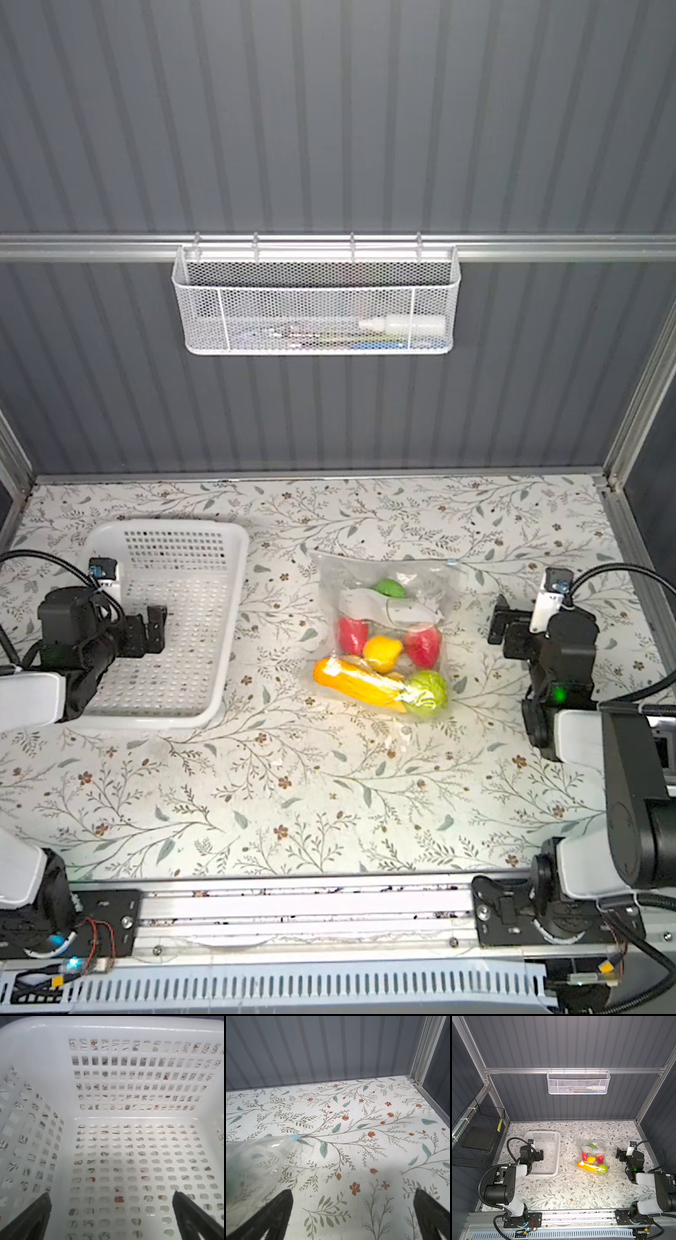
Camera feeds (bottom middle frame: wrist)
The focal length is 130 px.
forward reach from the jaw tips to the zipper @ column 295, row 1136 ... 0.16 metres.
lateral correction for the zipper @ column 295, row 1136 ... Left.
